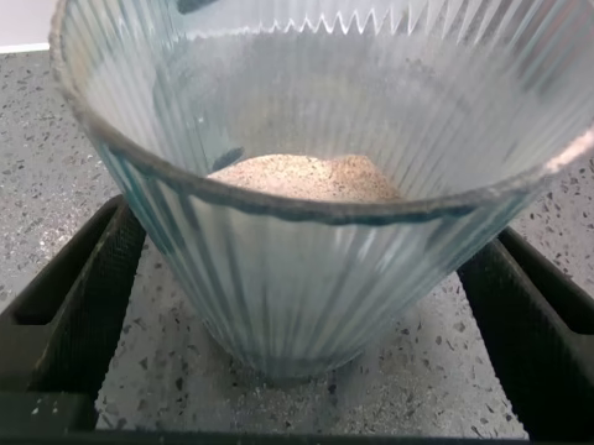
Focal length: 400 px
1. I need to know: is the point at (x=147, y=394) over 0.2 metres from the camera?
No
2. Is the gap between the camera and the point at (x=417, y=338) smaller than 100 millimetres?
No
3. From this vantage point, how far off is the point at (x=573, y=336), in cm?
Roughly 7.8 centimetres.
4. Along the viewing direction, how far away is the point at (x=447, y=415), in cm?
Roughly 13.3 centimetres.
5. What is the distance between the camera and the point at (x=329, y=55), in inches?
Maybe 5.0 inches.
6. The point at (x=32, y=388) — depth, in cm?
The depth is 6.1 centimetres.
